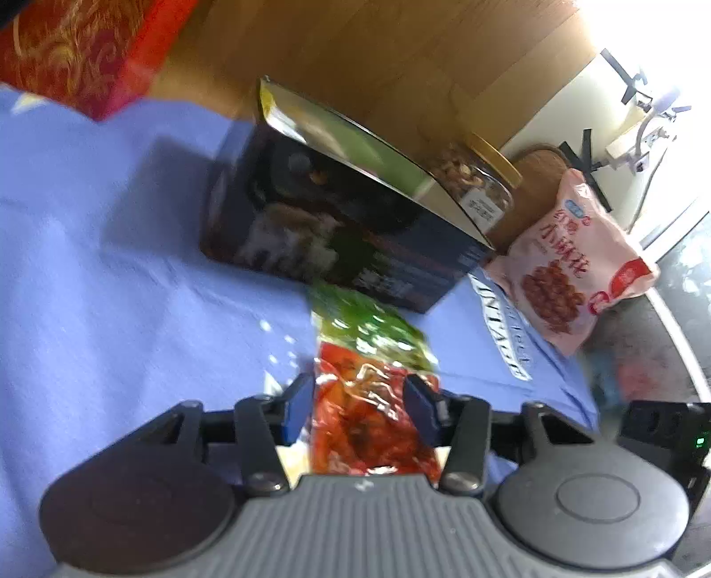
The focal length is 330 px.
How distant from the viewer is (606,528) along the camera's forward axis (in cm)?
3.7

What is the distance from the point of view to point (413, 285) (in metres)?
0.250

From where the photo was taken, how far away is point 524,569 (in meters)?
0.035

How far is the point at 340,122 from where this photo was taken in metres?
0.250

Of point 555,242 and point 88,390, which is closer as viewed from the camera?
point 88,390

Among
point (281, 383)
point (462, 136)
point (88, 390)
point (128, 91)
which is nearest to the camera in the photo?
point (88, 390)

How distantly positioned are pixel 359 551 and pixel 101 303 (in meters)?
0.138

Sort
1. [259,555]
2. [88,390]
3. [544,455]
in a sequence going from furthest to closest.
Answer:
1. [88,390]
2. [544,455]
3. [259,555]

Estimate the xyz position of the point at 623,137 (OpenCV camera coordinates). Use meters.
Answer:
(0.416, -0.271, 0.355)

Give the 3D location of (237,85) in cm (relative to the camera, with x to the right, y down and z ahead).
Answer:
(-13.8, -24.2, 28.5)

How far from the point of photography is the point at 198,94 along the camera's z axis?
0.271 metres

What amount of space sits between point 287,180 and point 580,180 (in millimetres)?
461

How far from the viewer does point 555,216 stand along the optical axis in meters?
0.426

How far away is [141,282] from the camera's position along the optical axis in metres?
0.131

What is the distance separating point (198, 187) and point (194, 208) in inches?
0.94

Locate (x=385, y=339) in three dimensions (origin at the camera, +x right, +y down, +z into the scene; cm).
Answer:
(1.4, 2.1, 21.0)

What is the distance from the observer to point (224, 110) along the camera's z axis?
29.5 centimetres

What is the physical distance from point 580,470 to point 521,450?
0.081 feet

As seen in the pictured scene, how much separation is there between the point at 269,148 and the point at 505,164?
287mm

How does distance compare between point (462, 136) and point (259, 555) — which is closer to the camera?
point (259, 555)

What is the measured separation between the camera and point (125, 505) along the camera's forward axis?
4.3 centimetres

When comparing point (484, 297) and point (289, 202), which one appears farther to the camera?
point (484, 297)

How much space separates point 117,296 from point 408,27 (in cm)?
35.9
